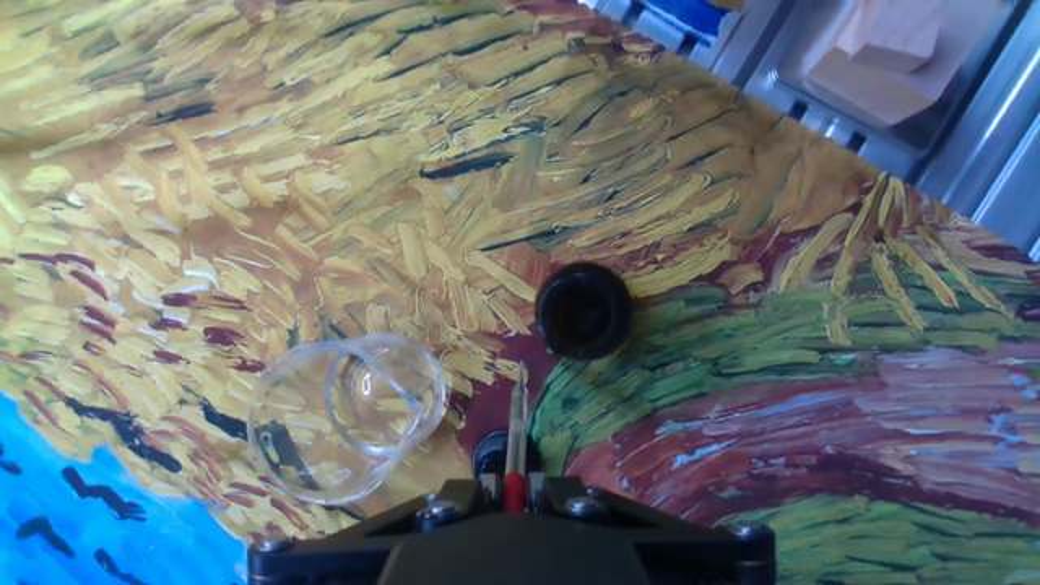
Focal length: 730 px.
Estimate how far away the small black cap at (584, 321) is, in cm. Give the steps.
True size ~ 5.1 cm
Endpoints: (584, 264), (584, 359)
Size in pixels = 359 - 264 = 95 px
Depth = focal length * true size / size in pixels = 730 * 5.1 / 95 = 39.2 cm
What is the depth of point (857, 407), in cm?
45.4
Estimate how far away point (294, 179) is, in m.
0.49
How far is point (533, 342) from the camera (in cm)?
47.8
